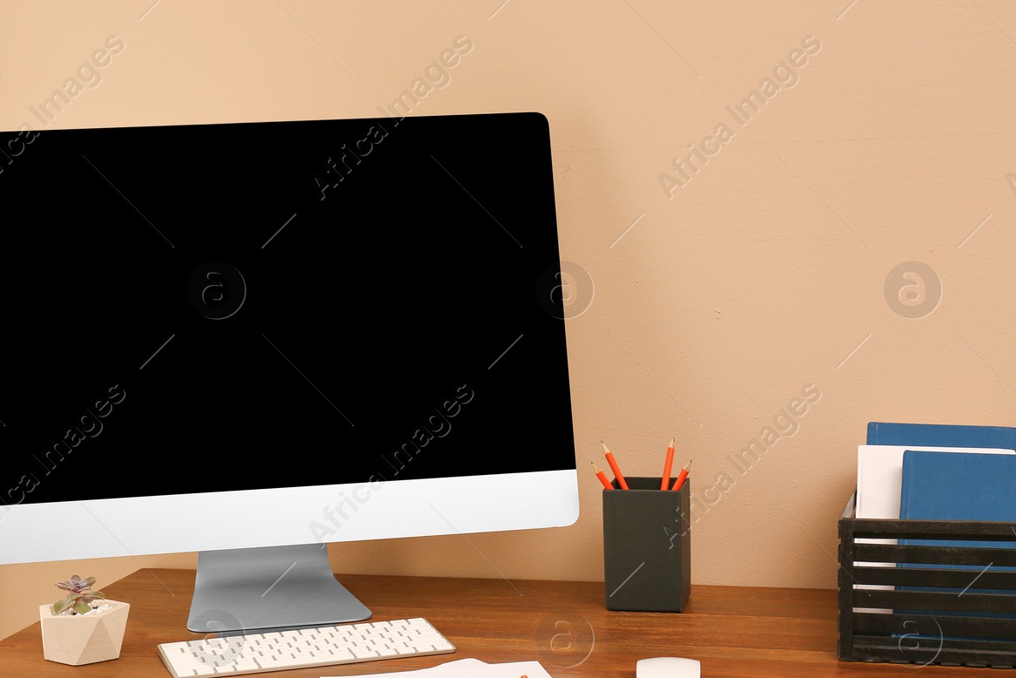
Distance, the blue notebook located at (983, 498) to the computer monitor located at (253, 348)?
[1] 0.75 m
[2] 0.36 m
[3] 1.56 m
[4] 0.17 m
1
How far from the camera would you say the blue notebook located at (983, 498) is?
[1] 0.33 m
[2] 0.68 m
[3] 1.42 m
3
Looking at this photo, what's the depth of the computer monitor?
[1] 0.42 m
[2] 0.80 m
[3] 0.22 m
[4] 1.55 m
4
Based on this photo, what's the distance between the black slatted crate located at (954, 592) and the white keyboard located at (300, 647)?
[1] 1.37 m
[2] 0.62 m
2
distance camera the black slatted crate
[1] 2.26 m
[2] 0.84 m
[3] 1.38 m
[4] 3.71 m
3
